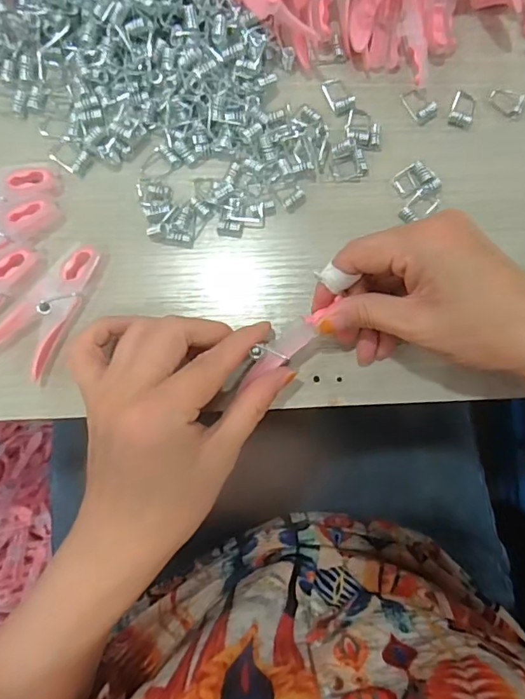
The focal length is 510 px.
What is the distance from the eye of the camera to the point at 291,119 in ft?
0.98

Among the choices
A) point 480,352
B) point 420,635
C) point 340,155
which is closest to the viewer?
point 480,352

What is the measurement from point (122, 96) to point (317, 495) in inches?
13.57

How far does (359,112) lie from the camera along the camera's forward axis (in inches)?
11.96

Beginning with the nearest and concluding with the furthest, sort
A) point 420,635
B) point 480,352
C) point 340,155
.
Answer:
1. point 480,352
2. point 420,635
3. point 340,155

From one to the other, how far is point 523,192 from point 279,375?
0.19 metres

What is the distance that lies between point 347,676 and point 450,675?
4.8 centimetres

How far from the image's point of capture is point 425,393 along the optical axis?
0.944ft

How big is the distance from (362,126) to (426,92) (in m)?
0.05

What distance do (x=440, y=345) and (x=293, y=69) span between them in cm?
20.1

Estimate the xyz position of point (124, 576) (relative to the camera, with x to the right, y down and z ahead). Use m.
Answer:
(-0.061, 0.104, 0.256)

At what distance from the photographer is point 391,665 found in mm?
249

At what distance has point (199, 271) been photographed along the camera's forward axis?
0.997ft

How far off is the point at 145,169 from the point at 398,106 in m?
0.16

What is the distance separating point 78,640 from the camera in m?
0.26

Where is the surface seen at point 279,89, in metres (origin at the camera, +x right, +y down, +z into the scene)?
(0.012, -0.163, 0.309)

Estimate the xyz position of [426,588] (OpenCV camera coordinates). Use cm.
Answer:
(11.0, 15.6, 33.3)

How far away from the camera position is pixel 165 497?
0.25 metres

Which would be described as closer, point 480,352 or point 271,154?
point 480,352

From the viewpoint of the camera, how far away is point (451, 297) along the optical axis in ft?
0.73

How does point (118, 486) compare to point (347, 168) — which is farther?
point (347, 168)

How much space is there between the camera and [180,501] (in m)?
0.26
